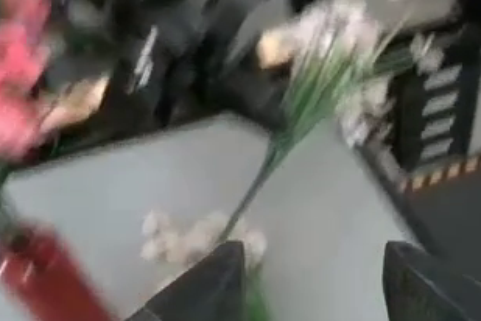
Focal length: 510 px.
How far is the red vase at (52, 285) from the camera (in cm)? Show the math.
True size: about 4.5 cm
Endpoints: (24, 305), (78, 268)
Apparent size = sqrt((78 - 24)^2 + (305 - 268)^2) = 65 px
Distance from the camera = focal length * true size / apparent size = 510 * 4.5 / 65 = 35.3 cm
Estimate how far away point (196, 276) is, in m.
0.09
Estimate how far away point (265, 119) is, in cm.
37.4
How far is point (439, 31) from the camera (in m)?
0.67
